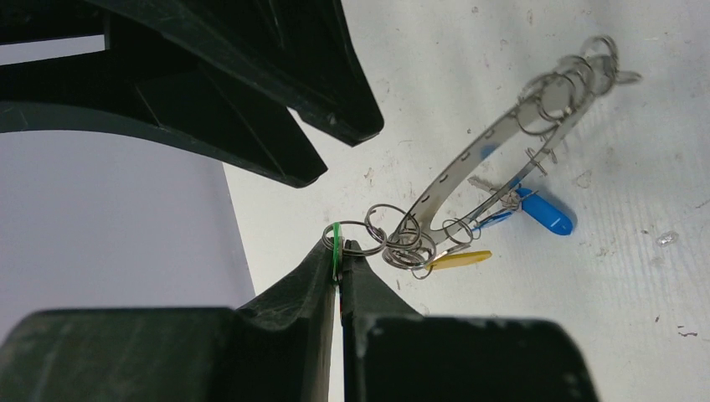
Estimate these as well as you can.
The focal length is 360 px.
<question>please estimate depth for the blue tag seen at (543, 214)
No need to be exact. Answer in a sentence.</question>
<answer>The distance between the camera and the blue tag seen at (543, 214) comes out to 267 mm.</answer>
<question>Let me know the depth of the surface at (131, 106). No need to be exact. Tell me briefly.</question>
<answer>The depth of the surface at (131, 106) is 121 mm.</answer>
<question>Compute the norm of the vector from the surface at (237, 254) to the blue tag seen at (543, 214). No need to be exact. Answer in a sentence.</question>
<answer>The real-world distance between the surface at (237, 254) and the blue tag seen at (543, 214) is approximately 569 mm.</answer>
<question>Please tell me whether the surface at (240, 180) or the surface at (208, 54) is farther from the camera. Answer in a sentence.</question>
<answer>Between the surface at (208, 54) and the surface at (240, 180), the one that lies farther from the camera is the surface at (240, 180).</answer>
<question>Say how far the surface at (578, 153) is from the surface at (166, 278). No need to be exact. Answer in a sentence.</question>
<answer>The segment joining the surface at (578, 153) and the surface at (166, 278) has a length of 612 mm.</answer>
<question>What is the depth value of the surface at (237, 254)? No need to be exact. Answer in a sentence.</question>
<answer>The distance from the camera to the surface at (237, 254) is 696 mm.</answer>
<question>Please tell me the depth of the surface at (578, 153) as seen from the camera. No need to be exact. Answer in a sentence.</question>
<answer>Looking through the camera, the surface at (578, 153) is about 253 mm away.</answer>
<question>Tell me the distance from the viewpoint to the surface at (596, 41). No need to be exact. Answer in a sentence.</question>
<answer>The surface at (596, 41) lies at roughly 232 mm from the camera.</answer>
